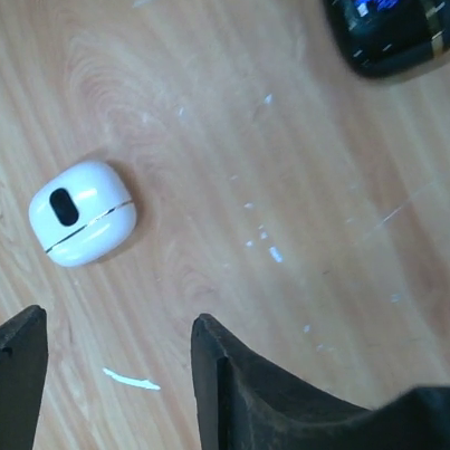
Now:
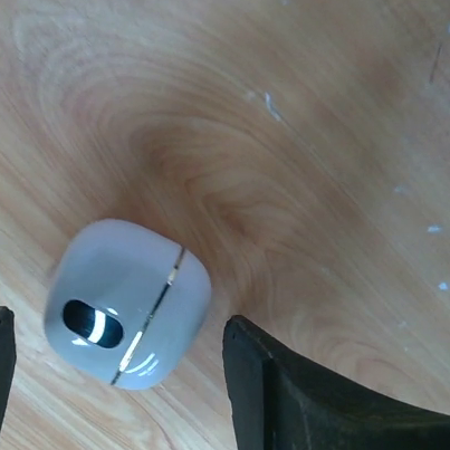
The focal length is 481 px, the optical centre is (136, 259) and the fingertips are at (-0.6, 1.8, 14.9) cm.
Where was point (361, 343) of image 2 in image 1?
[202, 274]
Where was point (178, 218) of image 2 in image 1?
[122, 170]
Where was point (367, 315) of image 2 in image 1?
[208, 255]
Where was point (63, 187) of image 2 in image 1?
[65, 133]
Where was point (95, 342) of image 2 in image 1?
[58, 217]
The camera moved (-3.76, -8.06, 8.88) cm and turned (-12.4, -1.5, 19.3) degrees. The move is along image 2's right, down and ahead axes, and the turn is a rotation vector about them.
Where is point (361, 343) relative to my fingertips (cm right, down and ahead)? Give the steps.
In image 1: (202, 274)
Lens distortion: small
With the camera's turn undone = (202, 274) rotated by (12.4, 1.5, -19.3) degrees = (200, 145)
Shift in y = 145 - 343 = -198 px
Pixels from centre = 145 - 259 = -114 px
Depth = (focal length * move down - pixels from centre * move ahead) / shift = (481 * (-8.06) - (-114) * 8.88) / (-198) = (-3876.86 - (-1012.32)) / (-198) = -2864.54 / (-198) = 14.5 cm
Right of the camera = (x - centre x) * depth / focal length = (361 - 136) * 14.5 / 481 = 6.8 cm
Down from the camera = (y - centre y) * depth / focal length = (343 - 259) * 14.5 / 481 = 2.5 cm
Offset = (right, down, depth) - fingertips = (6.8, 2.5, 14.5) - (-0.6, 1.8, 14.9) = (7.4, 0.7, -0.4) cm
Between the fingers? no
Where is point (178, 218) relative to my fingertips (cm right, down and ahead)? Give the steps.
In image 1: (122, 170)
Lens distortion: small
With the camera's turn undone = (122, 170) rotated by (12.4, 1.5, -19.3) degrees = (85, 67)
Shift in y = 67 - 218 = -151 px
Pixels from centre = 67 - 259 = -192 px
Depth = (focal length * move down - pixels from centre * move ahead) / shift = (481 * (-8.06) - (-192) * 8.88) / (-151) = (-3876.86 - (-1704.96)) / (-151) = -2171.9 / (-151) = 14.4 cm
Right of the camera = (x - centre x) * depth / focal length = (178 - 136) * 14.4 / 481 = 1.3 cm
Down from the camera = (y - centre y) * depth / focal length = (218 - 259) * 14.4 / 481 = -1.2 cm
Offset = (right, down, depth) - fingertips = (1.3, -1.2, 14.4) - (-0.6, 1.8, 14.9) = (1.9, -3.0, -0.5) cm
Between the fingers? no
